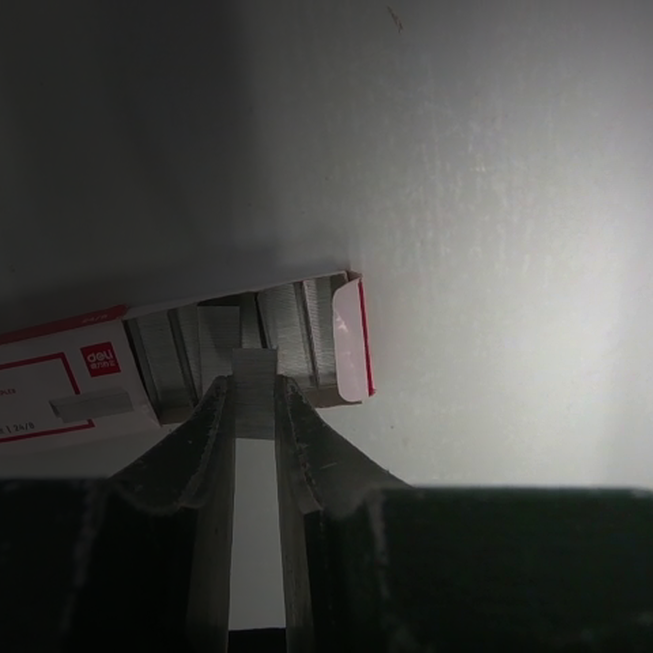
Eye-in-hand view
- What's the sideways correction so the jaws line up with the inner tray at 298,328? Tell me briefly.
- For the inner tray at 298,328: 1.3 cm right.
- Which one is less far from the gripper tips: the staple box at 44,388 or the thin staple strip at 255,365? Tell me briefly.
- The thin staple strip is the nearer one.
